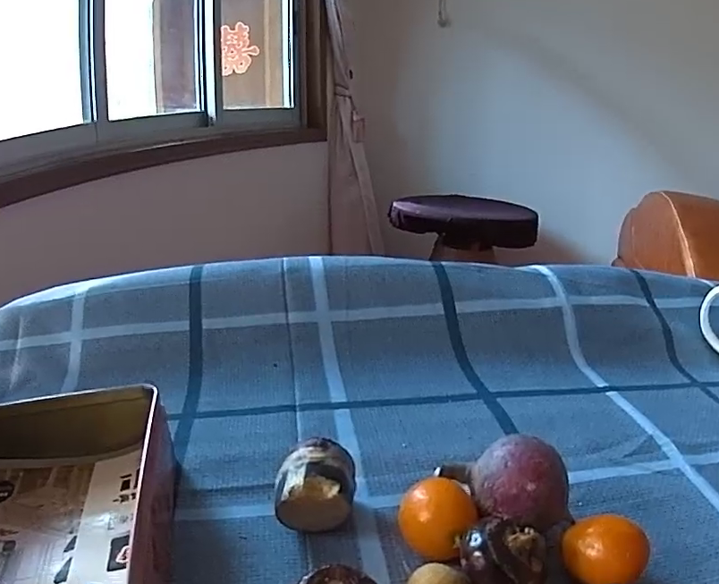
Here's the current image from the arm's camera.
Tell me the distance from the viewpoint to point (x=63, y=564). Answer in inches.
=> 8.4 inches
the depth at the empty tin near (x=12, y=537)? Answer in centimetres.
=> 22.6 centimetres
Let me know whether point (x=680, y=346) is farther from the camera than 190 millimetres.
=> Yes
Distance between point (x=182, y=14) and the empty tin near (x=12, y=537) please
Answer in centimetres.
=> 187.1 centimetres
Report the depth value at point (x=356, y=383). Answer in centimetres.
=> 40.0 centimetres
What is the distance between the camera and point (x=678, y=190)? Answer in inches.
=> 86.7 inches
